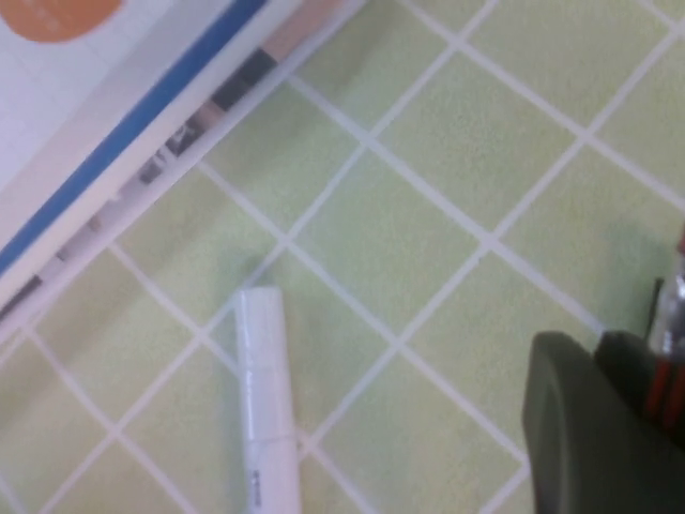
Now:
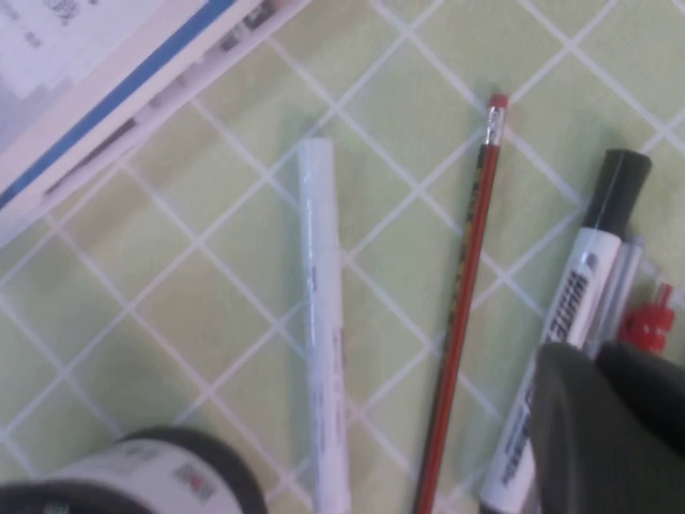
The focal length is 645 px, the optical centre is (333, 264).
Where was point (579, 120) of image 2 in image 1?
[611, 235]
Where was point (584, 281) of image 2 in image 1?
hidden
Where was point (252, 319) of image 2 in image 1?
out of view
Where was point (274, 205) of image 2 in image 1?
[211, 373]
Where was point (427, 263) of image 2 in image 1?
[419, 448]
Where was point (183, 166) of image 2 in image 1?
[99, 330]
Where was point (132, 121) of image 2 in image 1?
[37, 279]
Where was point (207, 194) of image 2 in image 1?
[127, 364]
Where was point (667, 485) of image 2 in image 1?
on the gripper
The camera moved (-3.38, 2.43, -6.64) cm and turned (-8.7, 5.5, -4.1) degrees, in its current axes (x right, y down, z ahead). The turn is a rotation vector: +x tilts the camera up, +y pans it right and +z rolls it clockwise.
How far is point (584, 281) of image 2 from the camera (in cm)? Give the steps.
Match in image 1: hidden, so can't triangulate
Depth ≈ 23.3 cm
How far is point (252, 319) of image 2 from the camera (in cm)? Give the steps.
Match in image 1: out of view, so can't triangulate
Depth ≈ 26.4 cm
